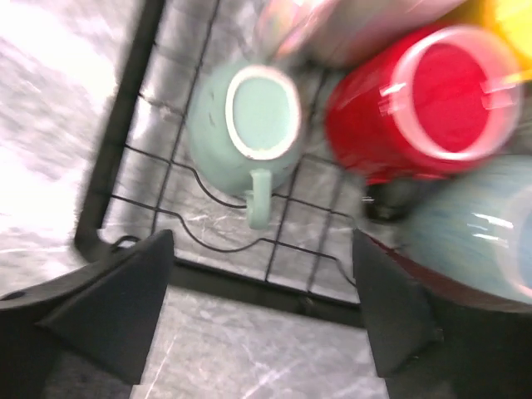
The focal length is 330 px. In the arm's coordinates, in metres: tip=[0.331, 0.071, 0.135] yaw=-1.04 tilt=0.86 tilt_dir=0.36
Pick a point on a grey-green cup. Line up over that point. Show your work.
Grey-green cup: at (249, 116)
Spot straight below the gripper: (247, 224)
Error right in the picture ≈ -0.001 m
Error up in the picture ≈ 0.062 m
Picture right, in the arm's axes = (cos(yaw), sin(yaw)) = (cos(-1.04), sin(-1.04)) = (0.506, -0.862)
Picture up, in the arm's axes = (-sin(yaw), cos(yaw)) = (0.862, 0.506)
Move = error right × picture right + error up × picture up = -0.001 × (0.506, -0.862) + 0.062 × (0.862, 0.506) = (0.053, 0.032) m
New position = tip + move = (0.331, 0.071) + (0.053, 0.032) = (0.384, 0.103) m
Length of the move = √(0.053² + 0.032²) = 0.062 m
Lined up already (within 0.02 m)? 0.062 ≥ 0.02, so no
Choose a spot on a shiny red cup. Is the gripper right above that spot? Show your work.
Shiny red cup: at (424, 100)
Spot straight below the gripper: (247, 224)
Error right in the picture ≈ 0.090 m
Error up in the picture ≈ 0.070 m
Picture right, in the arm's axes = (cos(yaw), sin(yaw)) = (cos(-1.04), sin(-1.04)) = (0.506, -0.862)
Picture up, in the arm's axes = (-sin(yaw), cos(yaw)) = (0.862, 0.506)
Move = error right × picture right + error up × picture up = 0.090 × (0.506, -0.862) + 0.070 × (0.862, 0.506) = (0.106, -0.042) m
New position = tip + move = (0.331, 0.071) + (0.106, -0.042) = (0.437, 0.029) m
Length of the move = √(0.106² + (-0.042)²) = 0.114 m
Lined up (within 0.02 m)? 0.114 ≥ 0.02, so no
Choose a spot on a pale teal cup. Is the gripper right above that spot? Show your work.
Pale teal cup: at (482, 224)
Spot straight below the gripper: (247, 224)
Error right in the picture ≈ 0.138 m
Error up in the picture ≈ 0.001 m
Picture right, in the arm's axes = (cos(yaw), sin(yaw)) = (cos(-1.04), sin(-1.04)) = (0.506, -0.862)
Picture up, in the arm's axes = (-sin(yaw), cos(yaw)) = (0.862, 0.506)
Move = error right × picture right + error up × picture up = 0.138 × (0.506, -0.862) + 0.001 × (0.862, 0.506) = (0.071, -0.118) m
New position = tip + move = (0.331, 0.071) + (0.071, -0.118) = (0.402, -0.047) m
Length of the move = √(0.071² + (-0.118)²) = 0.138 m
Lined up (within 0.02 m)? 0.138 ≥ 0.02, so no
